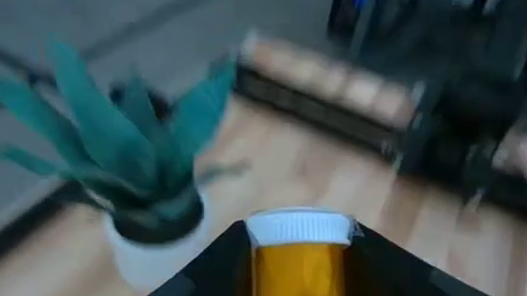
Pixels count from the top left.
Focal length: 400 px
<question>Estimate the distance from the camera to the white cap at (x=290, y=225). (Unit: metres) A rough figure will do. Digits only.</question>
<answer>0.10</answer>
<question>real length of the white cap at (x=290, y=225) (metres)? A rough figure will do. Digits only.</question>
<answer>0.03</answer>
